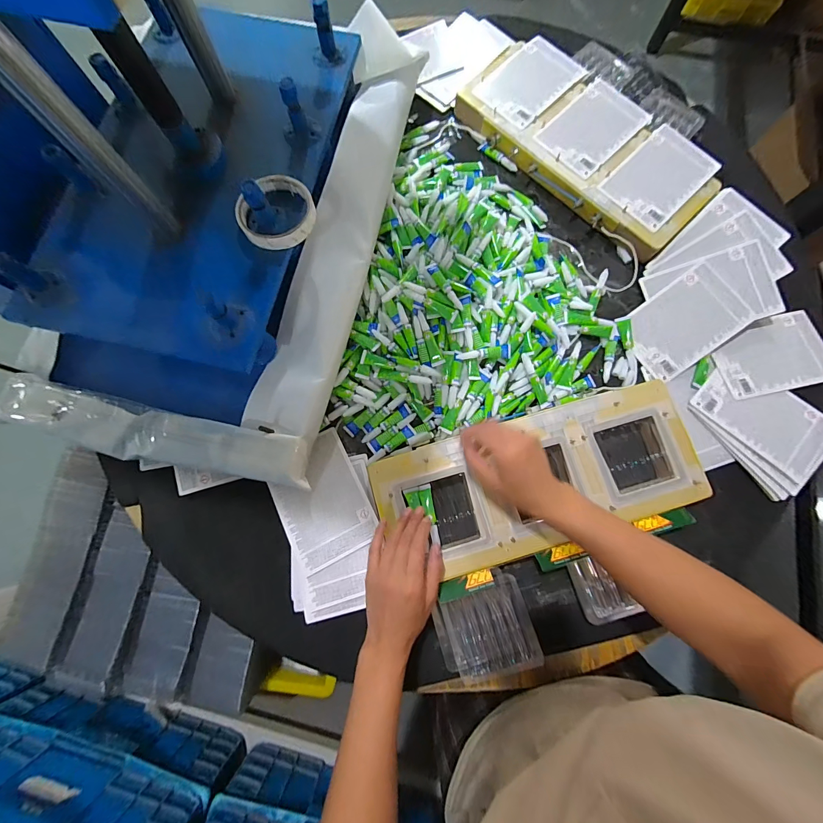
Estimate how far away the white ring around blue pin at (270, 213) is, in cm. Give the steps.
Edges: (234, 213), (316, 213)
True size ~ 9.6 cm
Apparent size = 316 - 234 = 82 px
Focal length ~ 350 px
Depth = focal length * true size / apparent size = 350 * 9.6 / 82 = 41.0 cm
